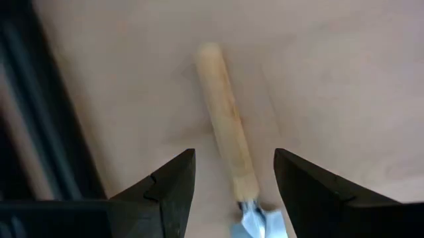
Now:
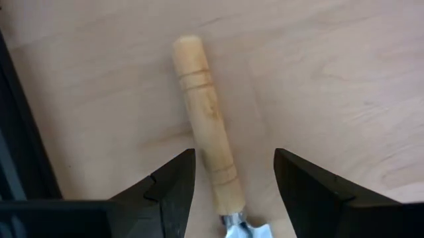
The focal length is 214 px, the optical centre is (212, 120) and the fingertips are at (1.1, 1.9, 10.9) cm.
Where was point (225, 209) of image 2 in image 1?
[242, 196]
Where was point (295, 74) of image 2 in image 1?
[306, 78]
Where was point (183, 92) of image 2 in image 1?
[207, 94]
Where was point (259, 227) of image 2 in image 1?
[271, 212]
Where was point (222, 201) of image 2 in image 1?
[239, 189]
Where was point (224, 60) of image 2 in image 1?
[242, 65]
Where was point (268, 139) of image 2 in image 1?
[281, 136]
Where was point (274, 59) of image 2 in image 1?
[286, 64]
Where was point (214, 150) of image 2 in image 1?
[232, 146]
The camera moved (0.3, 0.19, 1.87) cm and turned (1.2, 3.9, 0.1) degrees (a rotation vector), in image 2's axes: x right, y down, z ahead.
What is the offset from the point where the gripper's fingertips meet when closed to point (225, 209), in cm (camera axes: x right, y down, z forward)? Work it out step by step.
Match in image 1: (242, 196)
Lens distortion: small
Without the rotation = (242, 196) rotated by (-1.2, -3.9, -0.1) degrees = (228, 200)
Shift in y = 200 - 209 = -9 px, too small to triangulate
Estimated depth ≈ 11.5 cm
Right of the camera = (x - centre x) × depth / focal length = (225 - 212) × 11.5 / 214 = 0.7 cm
Down from the camera = (y - centre y) × depth / focal length = (209 - 120) × 11.5 / 214 = 4.8 cm
Offset = (right, down, depth) - fingertips = (0.7, 4.8, 11.5) - (1.1, 1.9, 10.9) = (-0.4, 2.9, 0.6) cm
Is that point where the fingertips would close? no
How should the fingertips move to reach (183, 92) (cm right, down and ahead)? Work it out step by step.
Match in image 1: (207, 94)
Lens distortion: small
Without the rotation = (207, 94) rotated by (-1.2, -3.9, -0.1) degrees = (192, 98)
Shift in x = 192 - 183 = 9 px, too small to triangulate
Estimated depth ≈ 11.8 cm
Right of the camera = (x - centre x) × depth / focal length = (183 - 212) × 11.8 / 214 = -1.6 cm
Down from the camera = (y - centre y) × depth / focal length = (92 - 120) × 11.8 / 214 = -1.5 cm
Offset = (right, down, depth) - fingertips = (-1.6, -1.5, 11.8) - (1.1, 1.9, 10.9) = (-2.7, -3.4, 0.9) cm
Is that point where the fingertips would close? no
